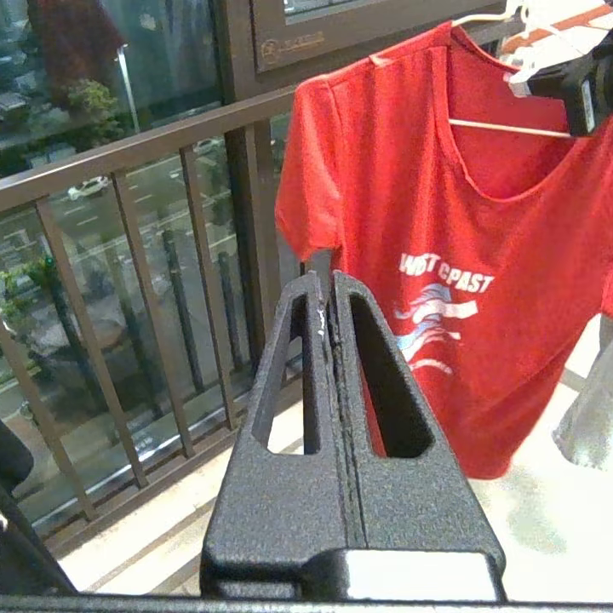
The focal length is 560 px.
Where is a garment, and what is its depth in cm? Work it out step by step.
Location: (495, 221)
Endpoints: (351, 65), (592, 318)
Span in the image = √((592 - 351)² + (318 - 65)²) = 349 px
Actual span ≈ 41.7 cm
Depth = focal length × actual span / span in the image = 560 × 41.7 / 349 = 66.9 cm
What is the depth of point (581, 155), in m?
0.593
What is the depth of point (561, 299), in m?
0.674
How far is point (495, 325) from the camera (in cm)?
72.8
